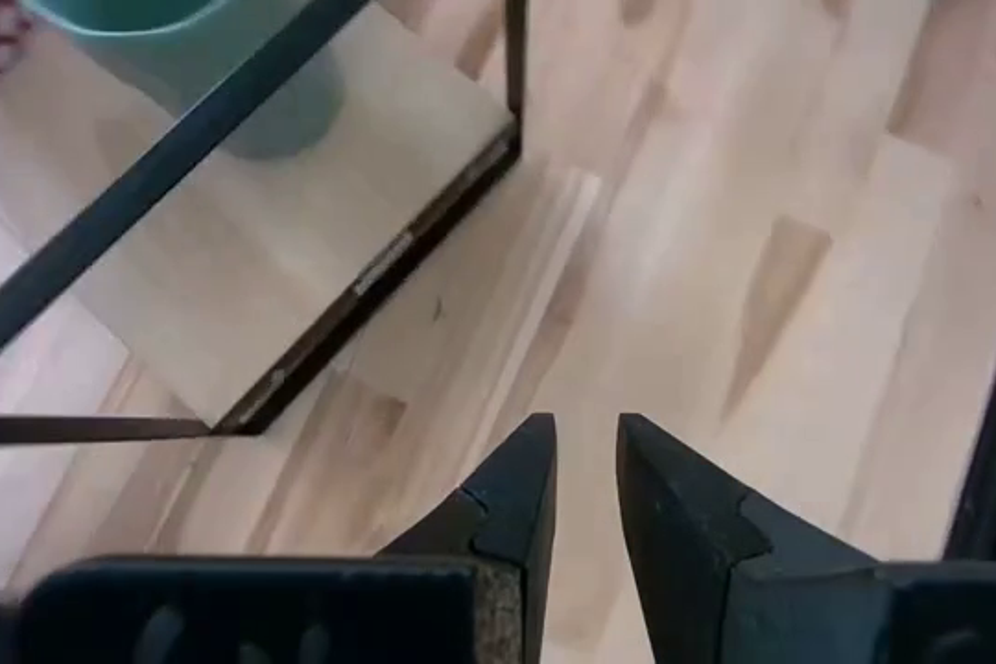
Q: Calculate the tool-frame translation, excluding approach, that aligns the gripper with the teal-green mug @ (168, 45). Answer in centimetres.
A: 12.6cm to the left / 7.8cm up
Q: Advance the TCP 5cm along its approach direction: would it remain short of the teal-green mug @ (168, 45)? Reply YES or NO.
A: YES
